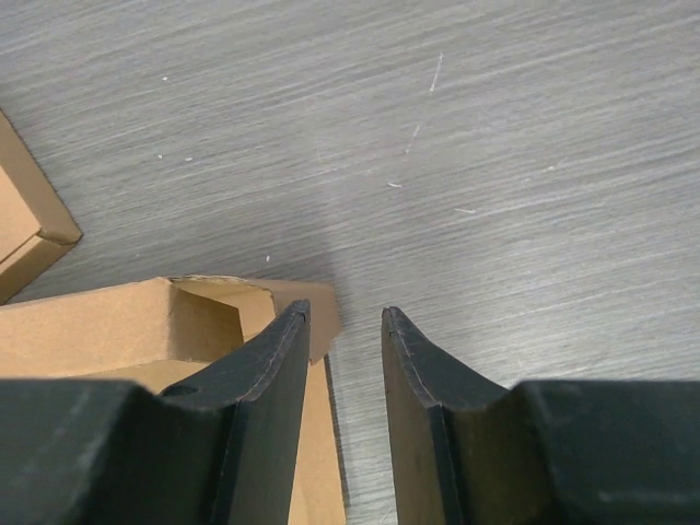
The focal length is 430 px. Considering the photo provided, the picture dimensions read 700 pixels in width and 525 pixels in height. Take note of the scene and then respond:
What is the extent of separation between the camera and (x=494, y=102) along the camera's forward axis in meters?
0.276

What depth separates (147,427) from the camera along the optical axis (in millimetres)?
39

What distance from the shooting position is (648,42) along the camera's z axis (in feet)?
0.882

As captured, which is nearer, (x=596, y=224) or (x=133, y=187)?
(x=596, y=224)

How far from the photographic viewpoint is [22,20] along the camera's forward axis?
1.051 ft

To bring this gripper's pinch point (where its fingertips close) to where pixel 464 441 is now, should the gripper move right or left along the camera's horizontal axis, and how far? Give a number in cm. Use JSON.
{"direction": "right", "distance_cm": 1.6}

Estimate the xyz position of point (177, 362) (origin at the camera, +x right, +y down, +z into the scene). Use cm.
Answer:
(-6.3, 3.6, 15.4)

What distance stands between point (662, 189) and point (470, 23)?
16.1cm

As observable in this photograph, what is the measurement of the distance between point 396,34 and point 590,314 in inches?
8.65

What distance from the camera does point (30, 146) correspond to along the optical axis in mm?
309

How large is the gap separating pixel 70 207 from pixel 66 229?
23 millimetres

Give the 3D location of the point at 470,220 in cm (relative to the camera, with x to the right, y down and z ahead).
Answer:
(7.5, -2.6, 27.0)

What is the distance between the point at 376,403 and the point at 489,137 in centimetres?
18.3

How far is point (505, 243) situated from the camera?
266 millimetres

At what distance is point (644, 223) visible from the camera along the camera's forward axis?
25.8 centimetres

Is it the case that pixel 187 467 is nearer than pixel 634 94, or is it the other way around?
pixel 187 467

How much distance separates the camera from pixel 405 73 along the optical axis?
284 mm

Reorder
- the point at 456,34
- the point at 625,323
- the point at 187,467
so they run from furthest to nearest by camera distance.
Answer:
the point at 456,34 → the point at 625,323 → the point at 187,467

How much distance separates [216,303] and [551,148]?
22.4 centimetres

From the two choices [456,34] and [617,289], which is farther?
[456,34]

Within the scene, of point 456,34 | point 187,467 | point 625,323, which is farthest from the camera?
point 456,34

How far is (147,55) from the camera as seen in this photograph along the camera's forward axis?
307mm

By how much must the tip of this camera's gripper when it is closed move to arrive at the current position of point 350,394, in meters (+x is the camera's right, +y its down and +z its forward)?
(0.002, 0.064, 0.118)

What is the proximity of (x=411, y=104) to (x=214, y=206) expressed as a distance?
148 mm

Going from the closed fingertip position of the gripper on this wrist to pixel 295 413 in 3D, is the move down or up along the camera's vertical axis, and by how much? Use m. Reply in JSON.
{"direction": "down", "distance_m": 0.022}

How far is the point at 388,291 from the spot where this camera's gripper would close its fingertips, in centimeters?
12.4

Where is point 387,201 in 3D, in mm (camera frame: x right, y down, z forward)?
(23, -39, 277)
